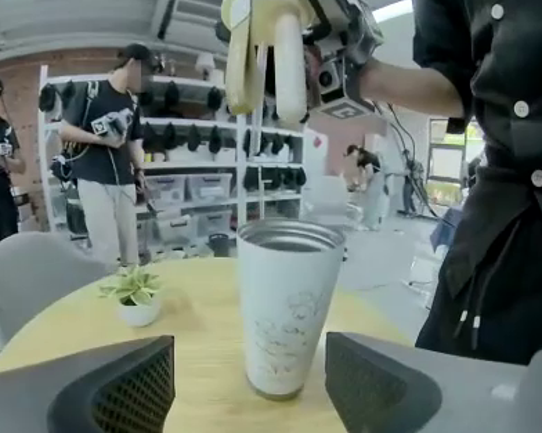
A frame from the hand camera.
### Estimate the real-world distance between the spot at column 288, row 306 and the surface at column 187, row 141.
221 cm

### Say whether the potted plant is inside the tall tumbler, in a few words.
No, it isn't.

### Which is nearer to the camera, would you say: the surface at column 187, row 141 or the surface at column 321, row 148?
the surface at column 187, row 141

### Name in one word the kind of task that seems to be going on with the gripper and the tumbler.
Grasping

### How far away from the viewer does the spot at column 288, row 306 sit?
14 cm

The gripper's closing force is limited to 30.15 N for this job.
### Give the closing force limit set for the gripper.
The closing force limit is 30.15 N.

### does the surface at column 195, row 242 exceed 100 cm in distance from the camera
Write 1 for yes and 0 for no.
1

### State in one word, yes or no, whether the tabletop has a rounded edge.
Yes

